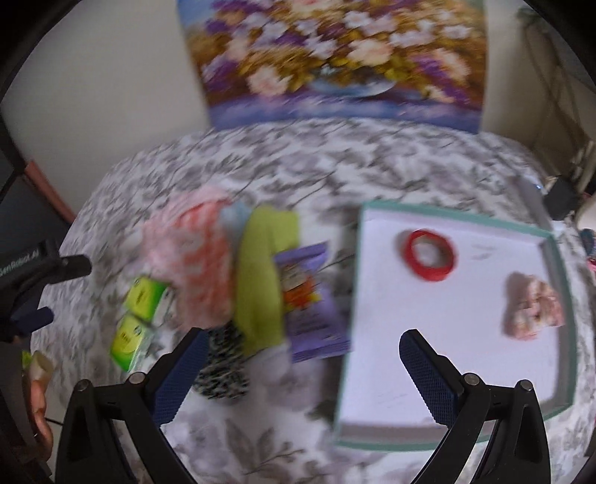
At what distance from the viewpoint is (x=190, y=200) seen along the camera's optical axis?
0.638ft

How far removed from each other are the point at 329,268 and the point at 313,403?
13.4cm

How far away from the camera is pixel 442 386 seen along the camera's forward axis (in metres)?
0.063

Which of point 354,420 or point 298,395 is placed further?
point 298,395

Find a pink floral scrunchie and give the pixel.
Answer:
(532, 305)

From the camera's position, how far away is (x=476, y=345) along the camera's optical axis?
0.165 metres

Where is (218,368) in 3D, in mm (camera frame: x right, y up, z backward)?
(-70, -89, -169)

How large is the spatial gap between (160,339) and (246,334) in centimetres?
13.8

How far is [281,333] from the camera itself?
19.1 cm

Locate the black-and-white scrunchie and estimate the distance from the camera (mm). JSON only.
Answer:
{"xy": [224, 369], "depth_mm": 171}

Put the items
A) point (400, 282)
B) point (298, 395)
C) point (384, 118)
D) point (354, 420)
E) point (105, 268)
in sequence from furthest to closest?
point (384, 118), point (105, 268), point (400, 282), point (298, 395), point (354, 420)

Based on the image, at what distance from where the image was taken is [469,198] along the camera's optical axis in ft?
0.823

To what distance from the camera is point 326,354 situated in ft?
0.562

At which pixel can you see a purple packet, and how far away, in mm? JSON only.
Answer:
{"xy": [312, 298], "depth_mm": 178}

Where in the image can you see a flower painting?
(342, 63)

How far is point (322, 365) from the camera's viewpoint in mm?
189

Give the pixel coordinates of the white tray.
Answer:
(558, 283)

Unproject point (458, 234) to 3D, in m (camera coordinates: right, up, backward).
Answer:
(0.186, 0.034, -0.225)

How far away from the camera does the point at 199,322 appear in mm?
182

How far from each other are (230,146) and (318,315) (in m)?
0.384

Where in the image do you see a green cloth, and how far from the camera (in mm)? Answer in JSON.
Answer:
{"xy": [260, 276], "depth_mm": 197}

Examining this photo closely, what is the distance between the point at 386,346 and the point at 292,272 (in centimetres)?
10.7

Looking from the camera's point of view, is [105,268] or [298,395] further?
[105,268]
